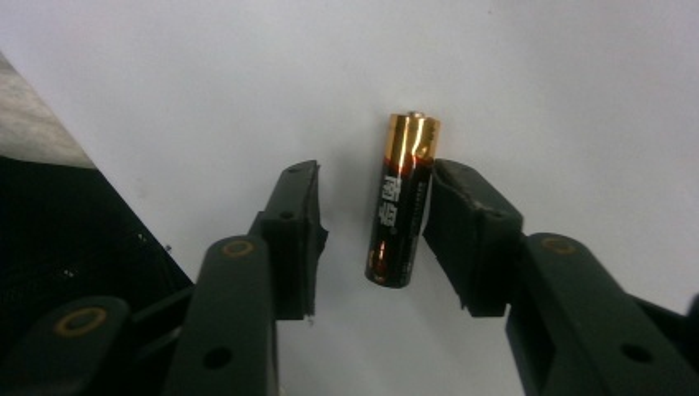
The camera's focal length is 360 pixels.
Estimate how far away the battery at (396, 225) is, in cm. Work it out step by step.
Physical size ~ 5.0 cm
Edges: (386, 286), (416, 112)
Size in pixels = sqrt((416 - 386)**2 + (286 - 112)**2) = 177 px
Depth = focal length * physical size / size in pixels = 360 * 5.0 / 177 = 10.2 cm
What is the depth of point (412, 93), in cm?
10.7
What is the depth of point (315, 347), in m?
0.122
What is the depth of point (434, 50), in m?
0.104
